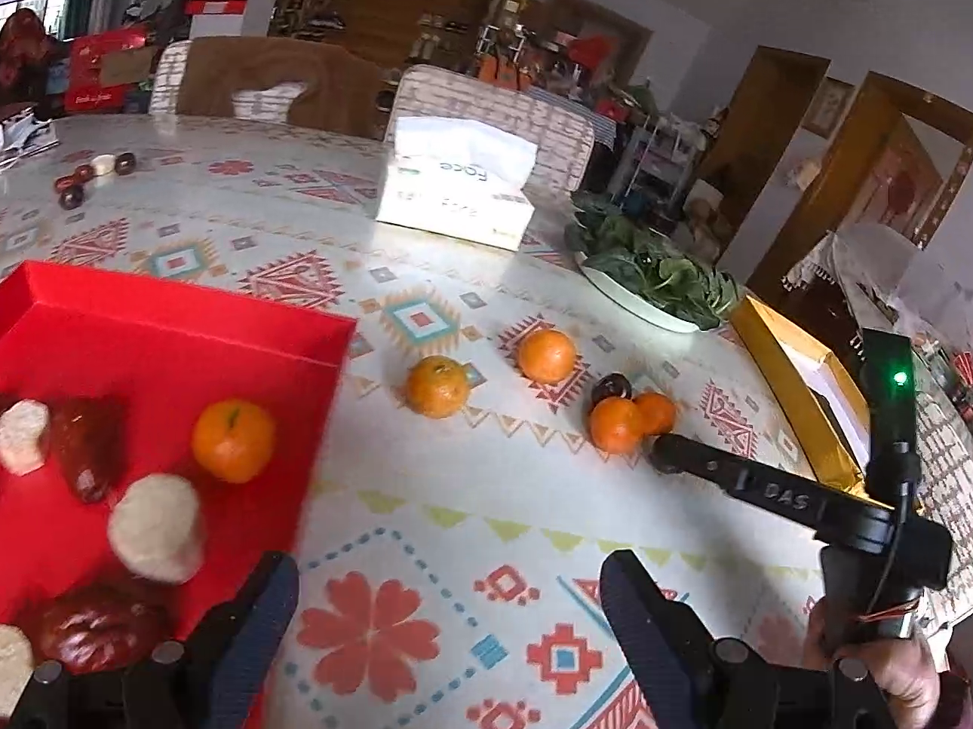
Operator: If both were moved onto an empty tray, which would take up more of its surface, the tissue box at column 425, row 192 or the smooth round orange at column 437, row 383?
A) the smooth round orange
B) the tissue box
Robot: B
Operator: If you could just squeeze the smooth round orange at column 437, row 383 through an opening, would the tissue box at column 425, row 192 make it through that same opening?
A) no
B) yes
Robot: A
